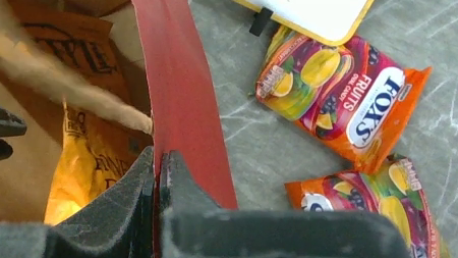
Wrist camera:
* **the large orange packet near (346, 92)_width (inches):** 6.2
